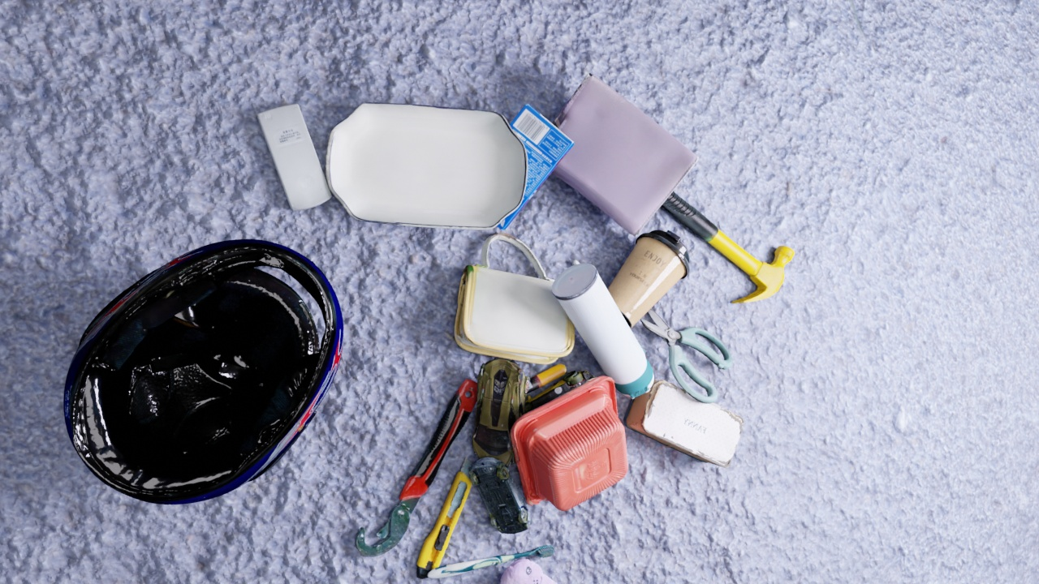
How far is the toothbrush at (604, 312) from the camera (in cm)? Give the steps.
Edge pixels: (569, 267), (630, 367)
True size across the view ≈ 17.6 cm
Size in the image = √((630 - 569)² + (367 - 267)²) = 117 px
Focal length ≈ 740 px
Depth = focal length · true size / size in the image = 740 · 17.6 / 117 = 111.3 cm
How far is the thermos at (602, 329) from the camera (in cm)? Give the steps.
Edge pixels: (567, 268), (647, 392)
True size across the view ≈ 20.8 cm
Size in the image = √((647 - 567)² + (392 - 268)²) = 148 px
Depth = focal length · true size / size in the image = 740 · 20.8 / 148 = 104.0 cm
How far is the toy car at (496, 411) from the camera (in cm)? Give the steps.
Edge pixels: (503, 359), (495, 458)
True size across the view ≈ 13.7 cm
Size in the image = √((503 - 495)² + (458 - 359)²) = 99 px
Depth = focal length · true size / size in the image = 740 · 13.7 / 99 = 102.4 cm
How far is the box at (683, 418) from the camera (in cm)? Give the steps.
Edge pixels: (633, 399), (736, 447)
True size across the view ≈ 17.3 cm
Size in the image = √((736 - 633)² + (447 - 399)²) = 114 px
Depth = focal length · true size / size in the image = 740 · 17.3 / 114 = 112.3 cm
